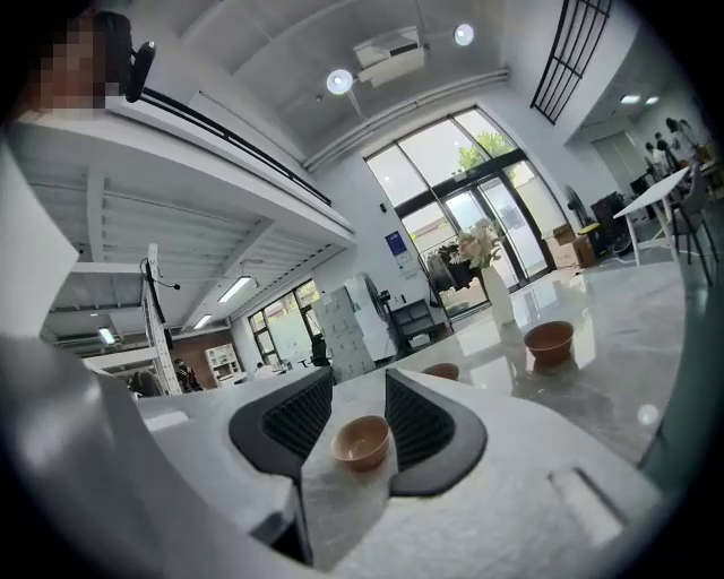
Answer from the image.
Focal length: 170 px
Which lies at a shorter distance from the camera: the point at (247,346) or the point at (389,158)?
The point at (389,158).
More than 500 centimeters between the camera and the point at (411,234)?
No.
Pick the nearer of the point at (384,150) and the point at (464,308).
The point at (464,308).
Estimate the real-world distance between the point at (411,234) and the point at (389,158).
207 centimeters.
